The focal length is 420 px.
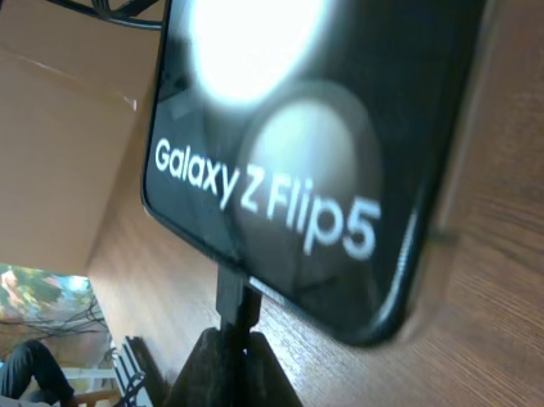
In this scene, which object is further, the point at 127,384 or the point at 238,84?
the point at 127,384

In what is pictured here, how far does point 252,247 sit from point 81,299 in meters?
2.798

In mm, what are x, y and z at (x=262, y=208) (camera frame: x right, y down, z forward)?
(-2, 1, 66)

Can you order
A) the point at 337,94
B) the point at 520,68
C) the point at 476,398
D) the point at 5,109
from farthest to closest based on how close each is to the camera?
1. the point at 5,109
2. the point at 520,68
3. the point at 476,398
4. the point at 337,94

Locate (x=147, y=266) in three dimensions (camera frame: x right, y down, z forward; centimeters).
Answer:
(-20.1, 10.1, 65.7)

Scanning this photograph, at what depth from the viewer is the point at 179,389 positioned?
0.065m

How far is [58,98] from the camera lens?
0.764 m

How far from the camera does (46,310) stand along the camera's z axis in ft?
7.994

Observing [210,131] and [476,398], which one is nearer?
[210,131]

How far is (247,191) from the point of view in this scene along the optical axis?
0.225ft

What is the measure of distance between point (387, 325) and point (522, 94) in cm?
28.8

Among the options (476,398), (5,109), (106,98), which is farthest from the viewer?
(106,98)

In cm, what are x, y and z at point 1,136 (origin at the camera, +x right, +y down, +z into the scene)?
(-50.4, -12.5, 73.7)

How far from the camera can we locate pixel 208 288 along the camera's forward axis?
19.97 inches

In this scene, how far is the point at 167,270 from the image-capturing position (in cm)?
60.0

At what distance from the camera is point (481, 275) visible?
0.897 feet

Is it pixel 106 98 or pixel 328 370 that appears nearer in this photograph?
pixel 328 370

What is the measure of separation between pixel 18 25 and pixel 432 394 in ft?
2.657

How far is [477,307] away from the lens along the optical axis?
0.889 feet

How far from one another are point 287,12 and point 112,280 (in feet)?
2.551

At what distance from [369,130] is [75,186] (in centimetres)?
89.6

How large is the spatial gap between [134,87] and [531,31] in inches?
28.31

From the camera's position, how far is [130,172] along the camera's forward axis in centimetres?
81.8
